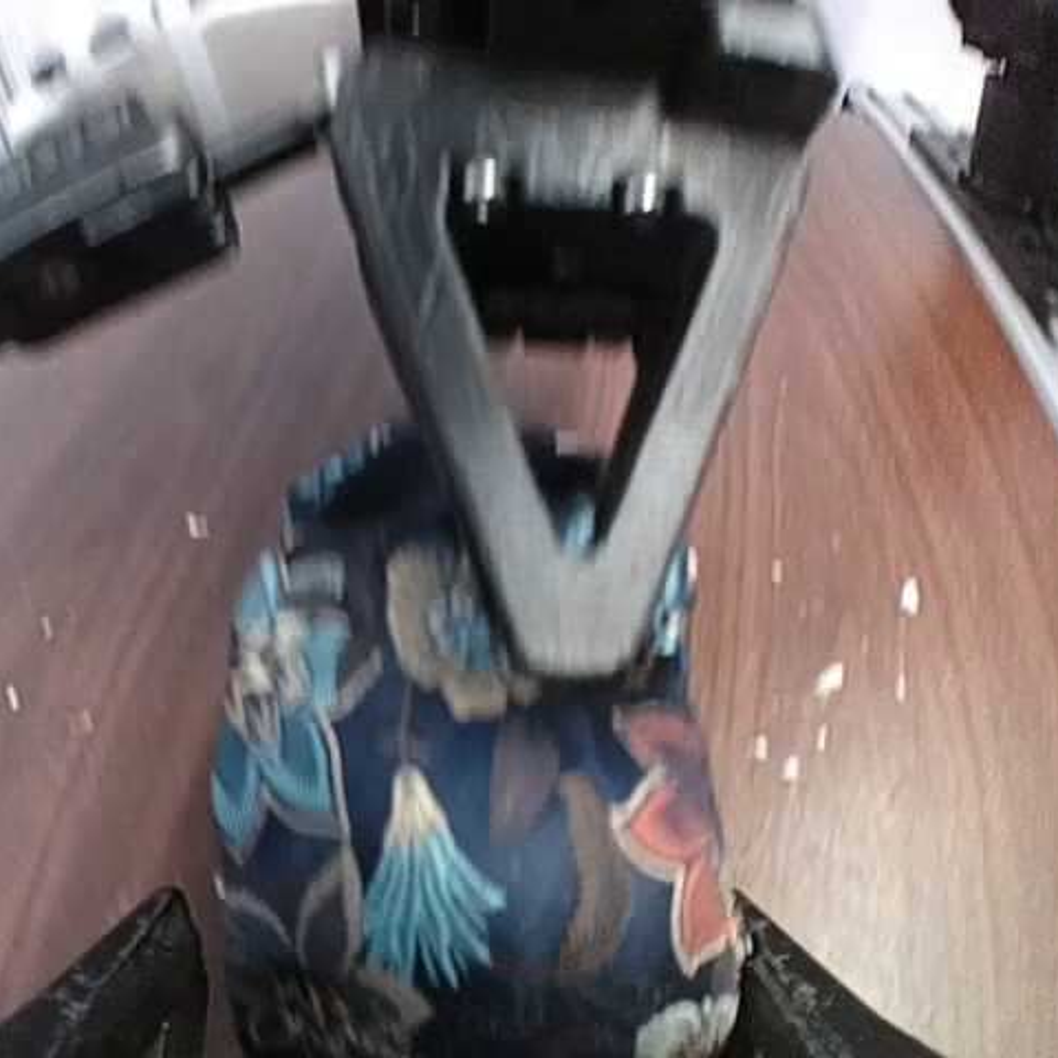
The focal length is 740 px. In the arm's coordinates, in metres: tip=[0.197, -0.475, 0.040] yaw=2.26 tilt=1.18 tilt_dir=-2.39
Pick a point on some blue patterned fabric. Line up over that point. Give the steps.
Blue patterned fabric: pixel (470, 860)
Where the gripper would land: (445, 936)
Gap right in the image: about 0.006 m
Gap up in the image: about 0.001 m
Image right, in the arm's axes = (cos(yaw), sin(yaw)) = (cos(2.26), sin(2.26)) = (-0.636, 0.772)
Image up, in the arm's axes = (-sin(yaw), cos(yaw)) = (-0.772, -0.636)
Move = gap right * image right + gap up * image up = 0.006 * (-0.636, 0.772) + 0.001 * (-0.772, -0.636) = (-0.005, 0.004) m
New position = tip + move = (0.197, -0.475) + (-0.005, 0.004) = (0.192, -0.471) m
Length of the move = sqrt((-0.005)^2 + 0.004^2) = 0.006 m
Already lined up (within 0.02 m)? 0.006 < 0.02, so yes
